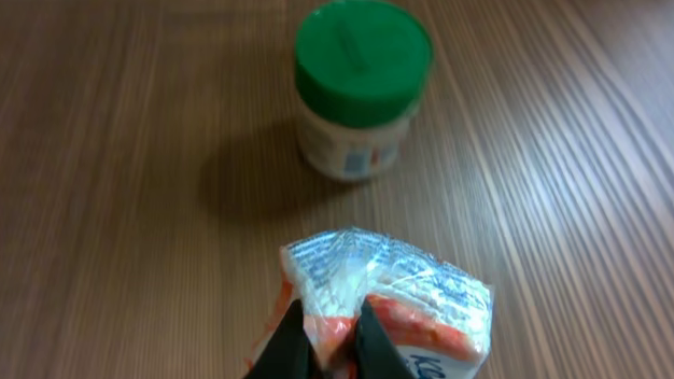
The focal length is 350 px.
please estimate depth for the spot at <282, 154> Close to 24.2 centimeters.
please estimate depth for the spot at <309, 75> Close to 16.8 centimeters.
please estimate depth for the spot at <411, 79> Close to 16.9 centimeters.
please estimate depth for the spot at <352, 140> Close to 18.8 centimeters.
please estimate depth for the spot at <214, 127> Close to 24.9 centimeters.
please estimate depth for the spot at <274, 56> Close to 28.1 centimeters.
